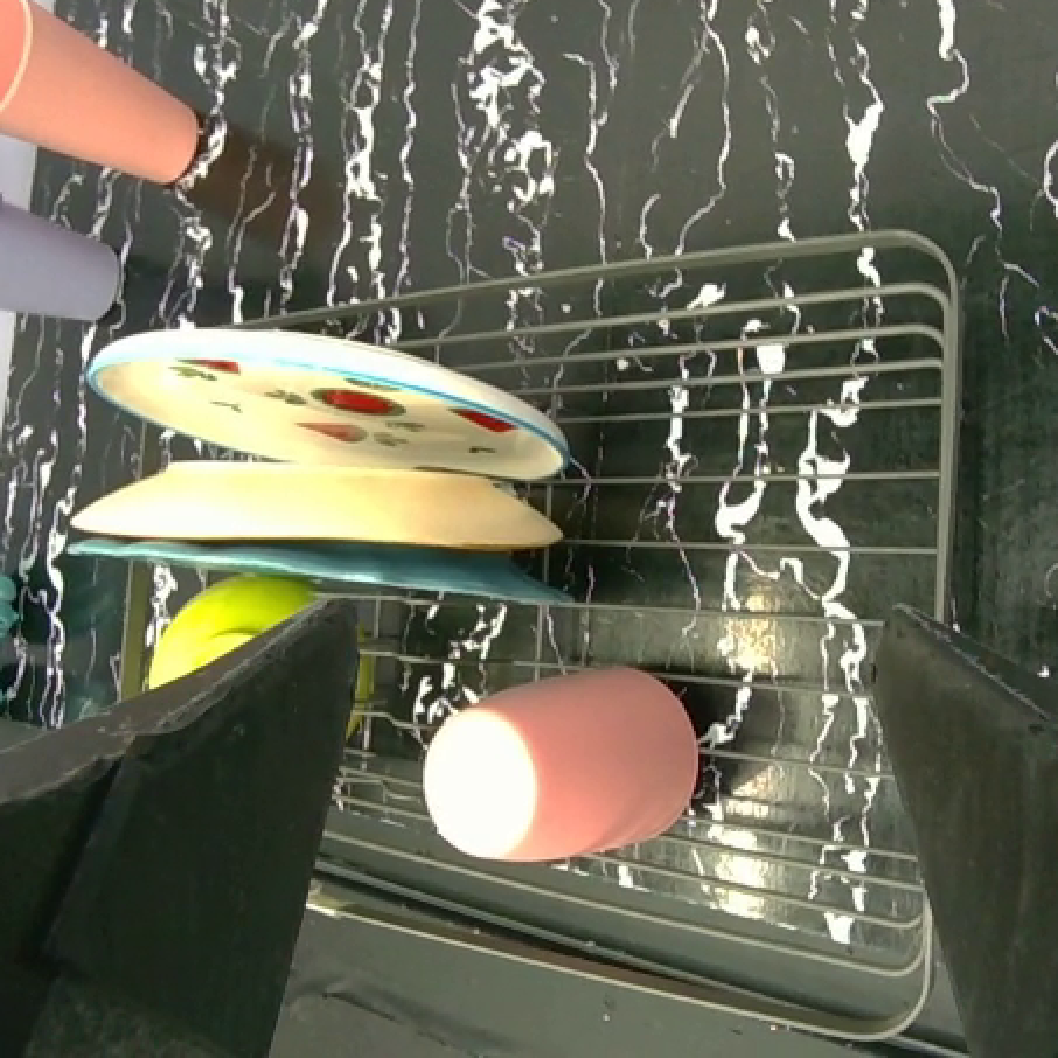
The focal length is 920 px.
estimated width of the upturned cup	6.7 cm
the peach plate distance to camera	31.7 cm
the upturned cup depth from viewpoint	32.5 cm
